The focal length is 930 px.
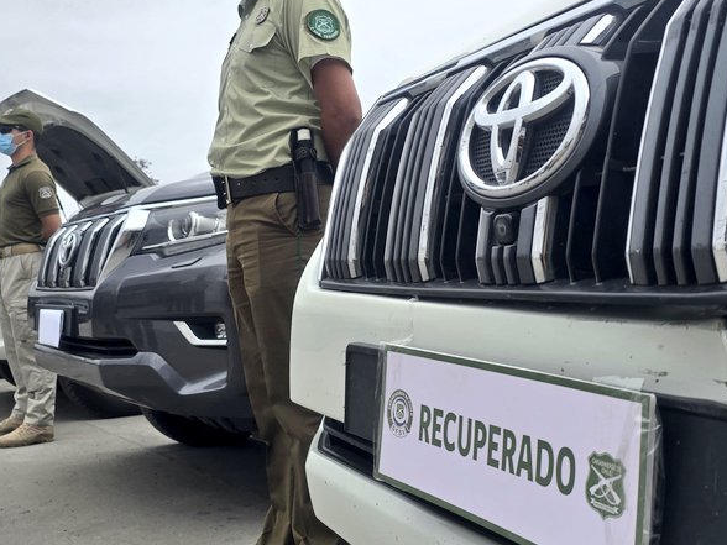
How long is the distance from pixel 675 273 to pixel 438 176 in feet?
1.60

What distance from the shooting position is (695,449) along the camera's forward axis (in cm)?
92

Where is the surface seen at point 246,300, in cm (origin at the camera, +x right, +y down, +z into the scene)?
(-30, 7, 240)

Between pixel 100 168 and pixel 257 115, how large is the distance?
248cm

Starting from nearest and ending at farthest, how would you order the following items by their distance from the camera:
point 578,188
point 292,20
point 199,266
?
1. point 578,188
2. point 292,20
3. point 199,266

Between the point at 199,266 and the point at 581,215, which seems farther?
the point at 199,266

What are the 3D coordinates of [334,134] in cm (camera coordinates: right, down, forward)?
(-7, -34, 228)

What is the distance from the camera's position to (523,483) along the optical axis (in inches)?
44.2

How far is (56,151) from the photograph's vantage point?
473 centimetres

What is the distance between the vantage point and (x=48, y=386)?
15.4 ft

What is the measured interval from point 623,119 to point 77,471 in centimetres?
339

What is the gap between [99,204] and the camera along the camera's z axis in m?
3.92

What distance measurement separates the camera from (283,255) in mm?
2250

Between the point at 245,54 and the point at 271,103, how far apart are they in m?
0.16

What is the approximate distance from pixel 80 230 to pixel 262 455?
130 centimetres

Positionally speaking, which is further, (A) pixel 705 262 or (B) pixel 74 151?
(B) pixel 74 151

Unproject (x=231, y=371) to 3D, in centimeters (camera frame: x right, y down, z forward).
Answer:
(-40, 30, 284)

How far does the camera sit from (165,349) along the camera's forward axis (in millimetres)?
2906

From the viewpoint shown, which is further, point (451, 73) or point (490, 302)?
point (451, 73)

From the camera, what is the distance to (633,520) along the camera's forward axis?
3.16ft

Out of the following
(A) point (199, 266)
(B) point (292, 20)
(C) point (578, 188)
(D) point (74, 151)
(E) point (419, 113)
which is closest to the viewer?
(C) point (578, 188)

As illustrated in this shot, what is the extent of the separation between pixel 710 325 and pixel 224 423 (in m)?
2.55

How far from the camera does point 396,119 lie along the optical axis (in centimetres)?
162
